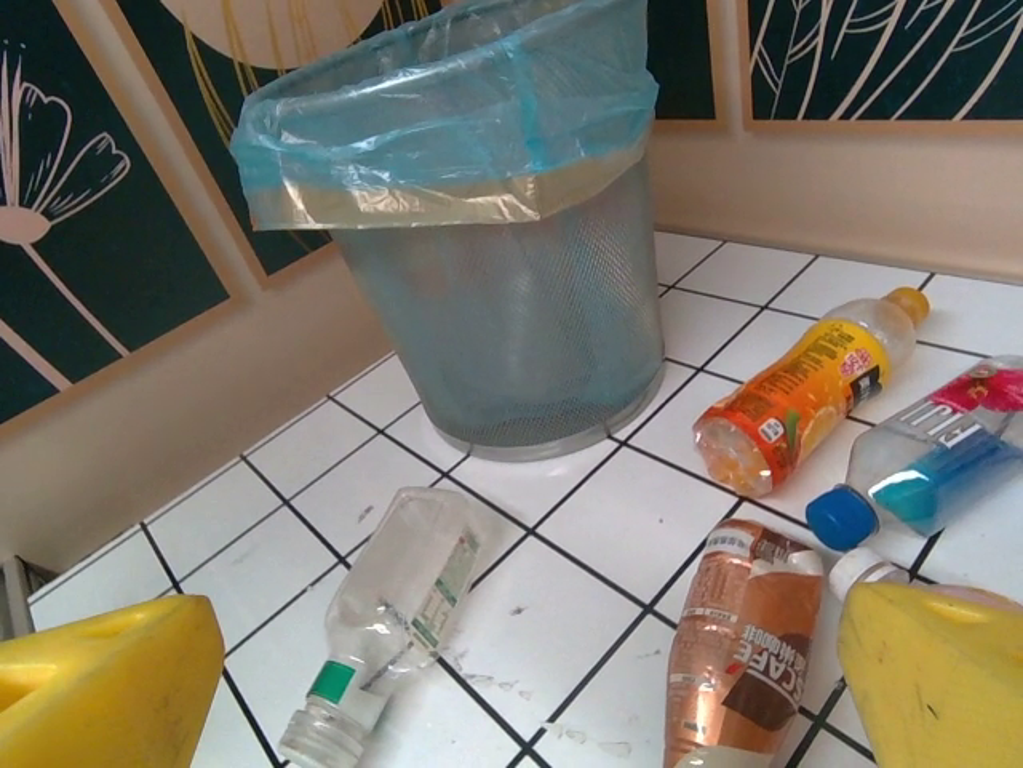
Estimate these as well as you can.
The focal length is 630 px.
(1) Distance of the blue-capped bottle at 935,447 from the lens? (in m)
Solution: 0.329
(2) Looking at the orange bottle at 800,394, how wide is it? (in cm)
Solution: 5.5
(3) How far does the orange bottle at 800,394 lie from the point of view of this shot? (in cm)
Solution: 38.3
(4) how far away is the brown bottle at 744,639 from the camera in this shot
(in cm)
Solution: 27.5
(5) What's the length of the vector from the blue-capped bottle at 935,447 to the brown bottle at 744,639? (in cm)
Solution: 15.5
